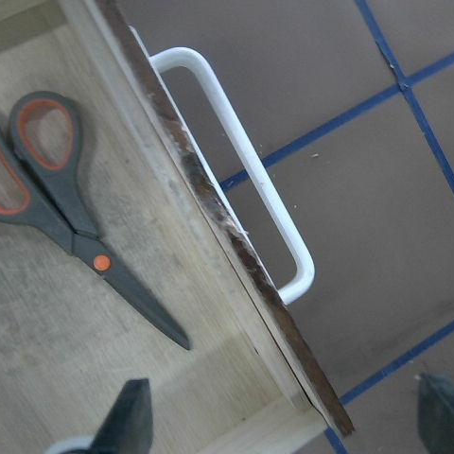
State the lateral offset of the handle at pixel (174, 57) with respect to the gripper tips. In cm, please. Left: 5.5 centimetres.
How far do you have to raise or lower the gripper, in its own frame, to point straight at the handle at pixel (174, 57), in cm? Up: 14.5 centimetres.
if the hand moves 5.2 centimetres straight ahead, does it still fall short of the handle at pixel (174, 57) Yes.
